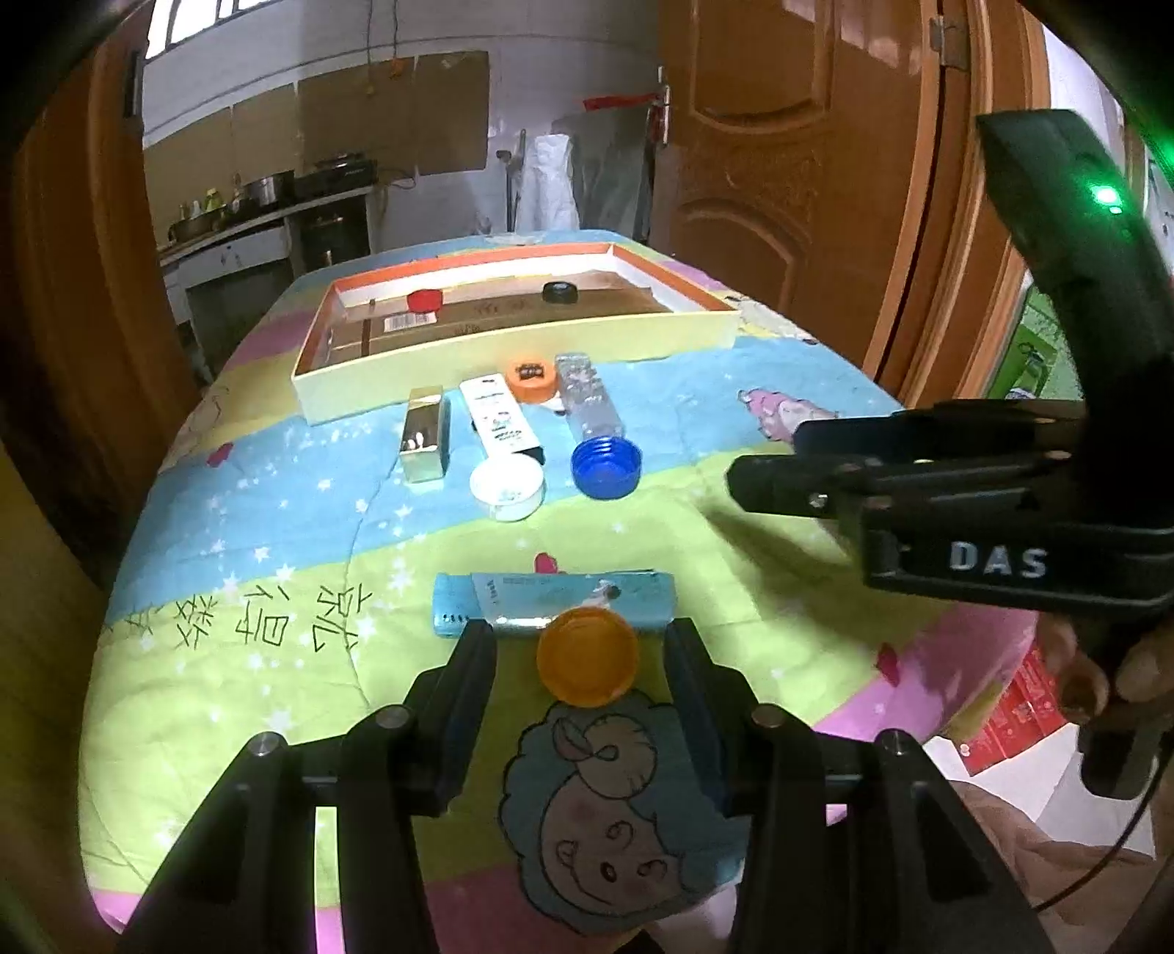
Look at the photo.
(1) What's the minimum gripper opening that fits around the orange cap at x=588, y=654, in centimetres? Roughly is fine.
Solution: ~3 cm
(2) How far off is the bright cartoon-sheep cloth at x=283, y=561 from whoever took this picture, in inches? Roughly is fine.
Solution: ~6 in
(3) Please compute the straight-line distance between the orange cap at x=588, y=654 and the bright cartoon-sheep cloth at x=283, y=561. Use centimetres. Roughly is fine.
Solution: ~13 cm
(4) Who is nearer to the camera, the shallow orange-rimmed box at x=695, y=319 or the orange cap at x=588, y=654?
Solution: The orange cap
